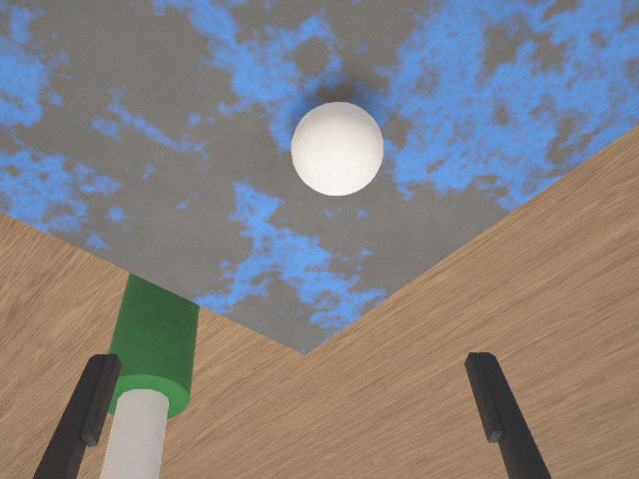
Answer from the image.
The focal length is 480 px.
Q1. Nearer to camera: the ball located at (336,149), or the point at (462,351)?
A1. The ball located at (336,149)

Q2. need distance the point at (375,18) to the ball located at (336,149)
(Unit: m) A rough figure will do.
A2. Approx. 0.08 m

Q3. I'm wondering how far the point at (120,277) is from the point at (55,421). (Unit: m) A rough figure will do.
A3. Approx. 0.81 m

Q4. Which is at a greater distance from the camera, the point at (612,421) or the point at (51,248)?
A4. The point at (612,421)

